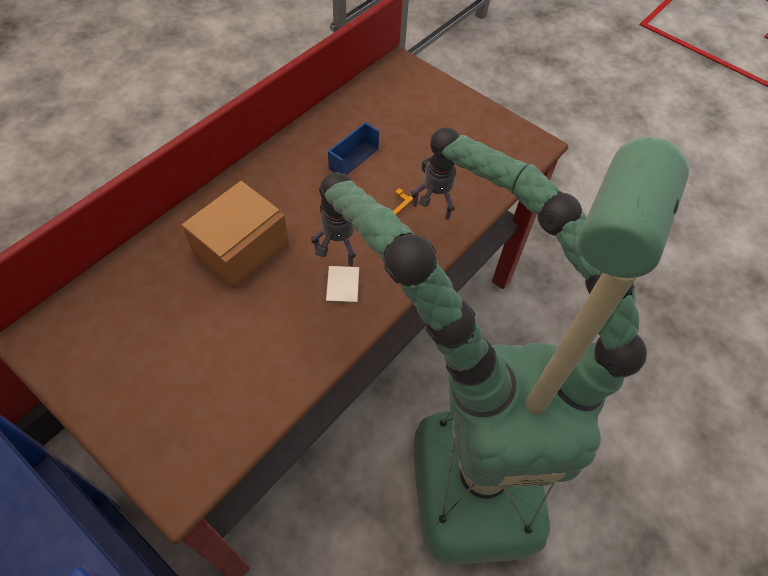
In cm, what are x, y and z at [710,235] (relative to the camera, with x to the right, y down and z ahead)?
(162.1, -26.1, 307.8)

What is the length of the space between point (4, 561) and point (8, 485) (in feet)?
0.490

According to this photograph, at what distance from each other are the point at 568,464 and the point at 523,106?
2478 mm

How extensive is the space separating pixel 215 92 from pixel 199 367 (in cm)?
230.8

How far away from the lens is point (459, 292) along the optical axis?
2.845m

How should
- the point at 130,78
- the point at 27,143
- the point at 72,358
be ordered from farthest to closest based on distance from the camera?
1. the point at 130,78
2. the point at 27,143
3. the point at 72,358

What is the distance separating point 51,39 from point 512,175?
341.7cm

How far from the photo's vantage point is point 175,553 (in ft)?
7.264

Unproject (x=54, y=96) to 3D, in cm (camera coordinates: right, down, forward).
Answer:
(-182.1, -105.8, 342.5)

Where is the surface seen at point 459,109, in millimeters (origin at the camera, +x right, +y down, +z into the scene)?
(270, -638, 2215)

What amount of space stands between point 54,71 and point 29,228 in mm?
1135

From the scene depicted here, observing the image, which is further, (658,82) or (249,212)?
(658,82)

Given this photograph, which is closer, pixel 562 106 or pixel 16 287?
pixel 16 287

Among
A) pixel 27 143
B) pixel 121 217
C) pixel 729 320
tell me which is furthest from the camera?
pixel 27 143

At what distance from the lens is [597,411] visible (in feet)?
5.202

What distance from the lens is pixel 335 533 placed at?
2.270 meters

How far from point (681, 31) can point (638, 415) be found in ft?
8.885

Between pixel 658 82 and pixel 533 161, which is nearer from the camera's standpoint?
pixel 533 161

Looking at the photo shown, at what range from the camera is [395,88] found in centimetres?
226.1

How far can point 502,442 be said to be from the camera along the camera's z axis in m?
1.528

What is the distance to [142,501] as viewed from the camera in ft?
4.795

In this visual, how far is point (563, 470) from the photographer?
1593 millimetres

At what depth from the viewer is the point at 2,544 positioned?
1.217m
